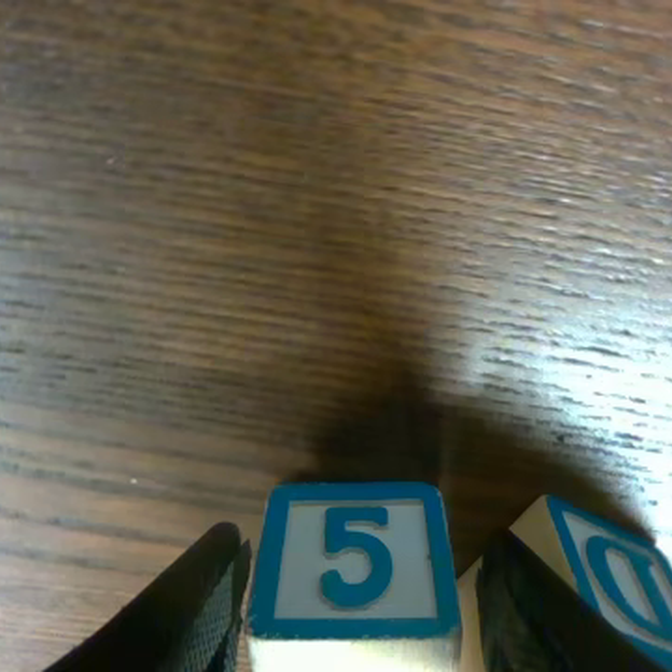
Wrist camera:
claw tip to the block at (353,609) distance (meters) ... 0.016
